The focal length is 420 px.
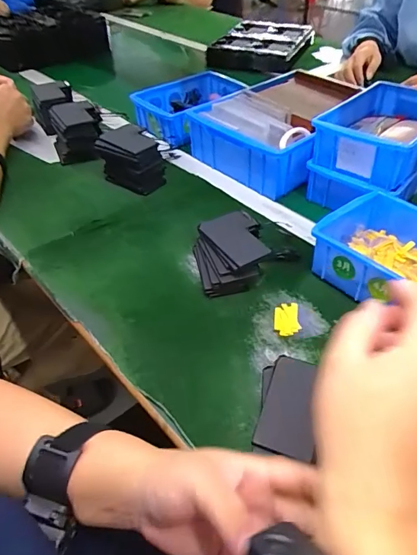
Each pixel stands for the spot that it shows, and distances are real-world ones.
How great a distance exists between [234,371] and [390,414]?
22.8 centimetres

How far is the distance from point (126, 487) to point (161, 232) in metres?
0.36

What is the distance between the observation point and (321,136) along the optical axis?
547mm

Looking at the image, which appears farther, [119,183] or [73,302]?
[119,183]

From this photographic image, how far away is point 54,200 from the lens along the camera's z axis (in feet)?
2.14

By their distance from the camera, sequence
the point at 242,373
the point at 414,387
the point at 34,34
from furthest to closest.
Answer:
the point at 34,34
the point at 242,373
the point at 414,387

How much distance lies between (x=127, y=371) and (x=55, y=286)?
0.524 ft

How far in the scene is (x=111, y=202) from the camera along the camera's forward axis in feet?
2.13

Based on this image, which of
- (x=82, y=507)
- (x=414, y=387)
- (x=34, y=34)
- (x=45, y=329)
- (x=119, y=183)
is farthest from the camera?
(x=34, y=34)

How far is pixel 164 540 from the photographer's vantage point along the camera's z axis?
0.880 ft

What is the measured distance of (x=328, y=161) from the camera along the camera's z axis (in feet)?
1.83

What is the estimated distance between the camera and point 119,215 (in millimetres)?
618

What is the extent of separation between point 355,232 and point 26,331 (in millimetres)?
715

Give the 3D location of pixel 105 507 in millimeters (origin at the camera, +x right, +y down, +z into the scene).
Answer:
(-70, 158, 284)

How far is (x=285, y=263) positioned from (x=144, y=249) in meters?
0.18

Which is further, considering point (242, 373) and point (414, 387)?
point (242, 373)

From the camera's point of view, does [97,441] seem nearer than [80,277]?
Yes

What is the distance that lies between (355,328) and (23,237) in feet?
1.63

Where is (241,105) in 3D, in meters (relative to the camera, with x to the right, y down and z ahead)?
(0.056, -0.287, 0.690)

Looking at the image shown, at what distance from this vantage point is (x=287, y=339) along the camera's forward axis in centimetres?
43.3

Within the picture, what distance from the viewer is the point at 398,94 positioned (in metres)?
0.63

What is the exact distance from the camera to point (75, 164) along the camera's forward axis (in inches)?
28.23

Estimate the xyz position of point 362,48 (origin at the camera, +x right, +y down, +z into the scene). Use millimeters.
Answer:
(357, -532, 965)
